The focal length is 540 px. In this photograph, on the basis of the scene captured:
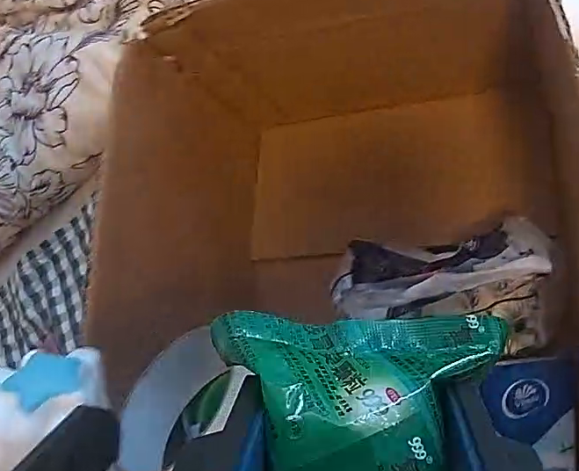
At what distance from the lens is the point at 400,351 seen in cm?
11.9

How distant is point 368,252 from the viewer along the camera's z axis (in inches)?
11.94

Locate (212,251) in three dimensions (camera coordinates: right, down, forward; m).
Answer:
(-0.048, 0.010, 0.336)

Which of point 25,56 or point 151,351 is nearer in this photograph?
point 151,351

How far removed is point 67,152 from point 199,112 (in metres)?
0.186

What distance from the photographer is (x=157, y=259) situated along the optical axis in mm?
290

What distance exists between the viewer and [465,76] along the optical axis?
0.313 m

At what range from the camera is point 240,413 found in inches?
3.98

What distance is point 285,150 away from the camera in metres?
0.387

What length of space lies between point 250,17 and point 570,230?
7.79 inches

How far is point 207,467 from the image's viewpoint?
3.39 inches

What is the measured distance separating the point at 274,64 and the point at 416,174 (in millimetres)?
113

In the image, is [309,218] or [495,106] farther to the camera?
[309,218]

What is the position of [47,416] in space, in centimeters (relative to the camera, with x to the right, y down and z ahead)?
(-7.0, 5.0, 13.7)

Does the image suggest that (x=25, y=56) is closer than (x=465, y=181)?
No

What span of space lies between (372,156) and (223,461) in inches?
11.49

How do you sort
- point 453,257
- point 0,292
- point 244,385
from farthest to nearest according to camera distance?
point 0,292 > point 453,257 > point 244,385

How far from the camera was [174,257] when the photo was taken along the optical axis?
304 mm

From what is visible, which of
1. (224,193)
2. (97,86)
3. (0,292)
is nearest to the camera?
(224,193)

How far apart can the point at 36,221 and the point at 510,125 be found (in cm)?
44.5

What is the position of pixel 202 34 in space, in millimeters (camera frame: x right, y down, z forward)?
(-51, -113, 289)

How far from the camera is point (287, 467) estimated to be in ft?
0.340

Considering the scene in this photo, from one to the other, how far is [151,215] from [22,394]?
0.159m
